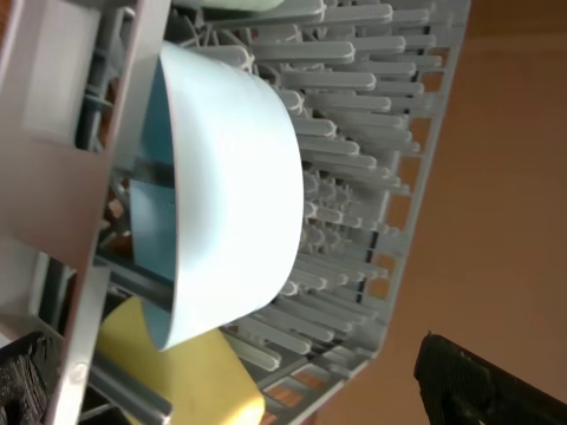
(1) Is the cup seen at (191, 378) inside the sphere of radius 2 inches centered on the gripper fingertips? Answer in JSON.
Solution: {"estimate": false}
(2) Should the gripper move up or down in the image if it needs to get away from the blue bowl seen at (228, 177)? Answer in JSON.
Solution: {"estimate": "down"}
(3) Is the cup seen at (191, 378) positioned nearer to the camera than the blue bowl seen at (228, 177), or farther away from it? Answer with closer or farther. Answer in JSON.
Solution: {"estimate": "farther"}
